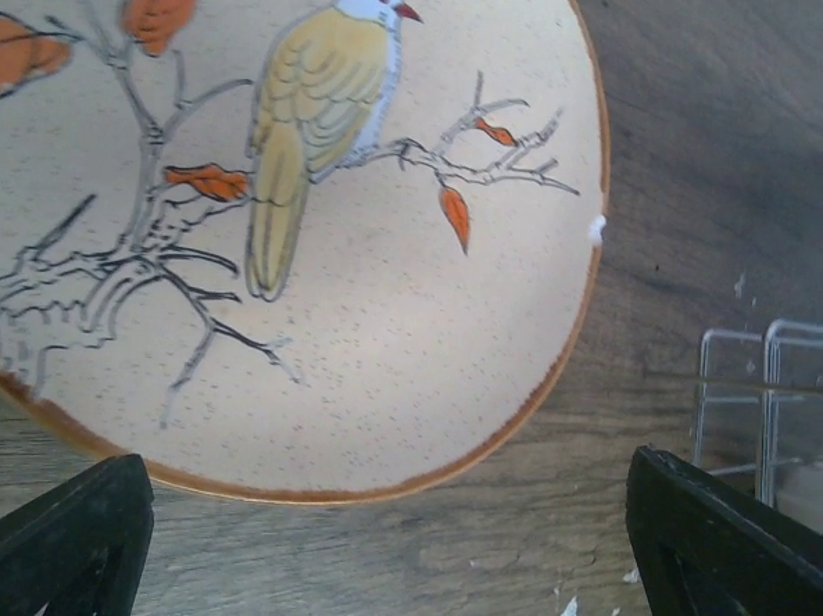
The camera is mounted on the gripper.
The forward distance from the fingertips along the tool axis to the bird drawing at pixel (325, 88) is 9.0 cm.
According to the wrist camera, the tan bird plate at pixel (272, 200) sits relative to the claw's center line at 3.2 cm up.
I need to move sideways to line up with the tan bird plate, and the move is 3.0 cm left.
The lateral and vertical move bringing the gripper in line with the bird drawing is 1.7 cm left and 5.8 cm up.
